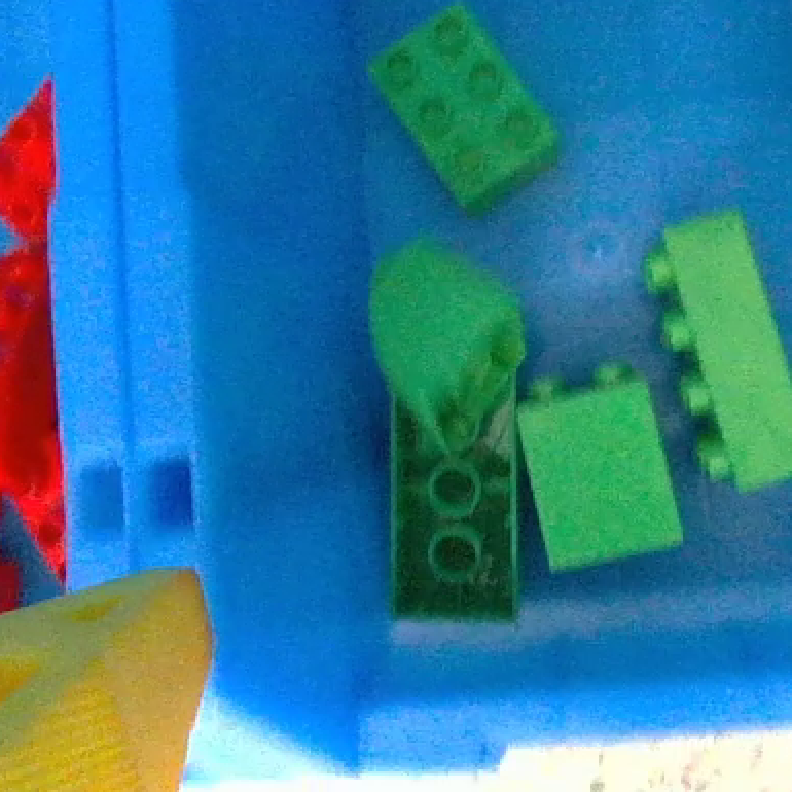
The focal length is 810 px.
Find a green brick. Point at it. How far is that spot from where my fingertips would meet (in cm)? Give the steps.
Where the fingertips would meet: pixel (514, 609), depth ≈ 9.3 cm
Green brick: pixel (447, 81), depth ≈ 20.7 cm
Forward = object depth - fingertip depth = 20.7 - 9.3 = 11.4 cm
Right of the fingertips ≈ -1.6 cm
Down from the fingertips ≈ -9.4 cm
Total distance = sqrt(forward^2 + right^2 + down^2) = sqrt(11.4^2 + (-1.6)^2 + (-9.4)^2) = 14.9 cm
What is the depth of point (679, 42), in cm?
22.7
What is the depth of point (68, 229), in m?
0.124
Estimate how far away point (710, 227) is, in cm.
19.1
